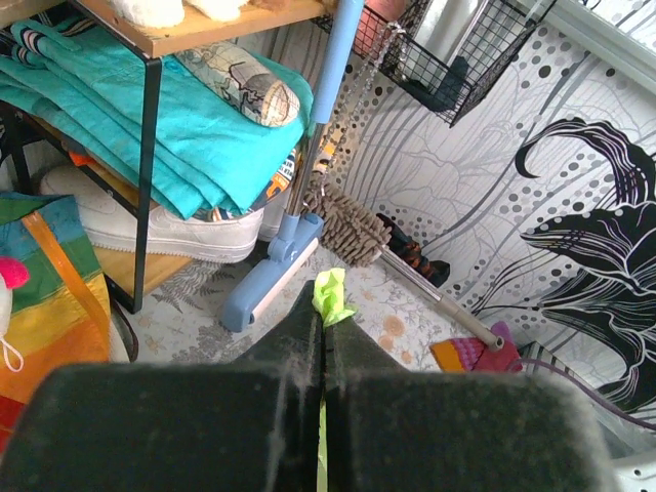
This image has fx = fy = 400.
Please report the distance between the lens and point <267, 278>. I need it in inches. Answer in a sentence.
Point <267, 278> has a depth from the camera of 21.9 inches.
Depth to point <70, 333>, please. I need it in inches. Answer in a sentence.
From where the picture was taken, point <70, 333> is about 16.8 inches away.
How much distance lies between point <70, 333> and point <549, 201>, point to point? I need it in inches. Answer in a sentence.
Measured point to point, point <70, 333> and point <549, 201> are 27.3 inches apart.
How far apart, point to point, are point <63, 271> and point <513, 37>? I need it in inches. Answer in a sentence.
Point <513, 37> lies at a distance from point <63, 271> of about 25.6 inches.
Estimate the distance from the camera to point <478, 456>. I need it in inches. Answer in a sentence.
The z-distance from the camera to point <478, 456> is 1.2 inches.
Tell me the distance from the camera to point <549, 201>. I need it in inches. Answer in a sentence.
The depth of point <549, 201> is 25.0 inches.
From the camera, how far is point <513, 37>? I need it in inches. Answer in a sentence.
Point <513, 37> appears at a camera distance of 20.9 inches.
Identify whichever of point <63, 271> and point <513, 209> lies farther from the camera. Answer in a sentence.
Ranking point <63, 271> and point <513, 209> by depth, the farther comes out as point <513, 209>.
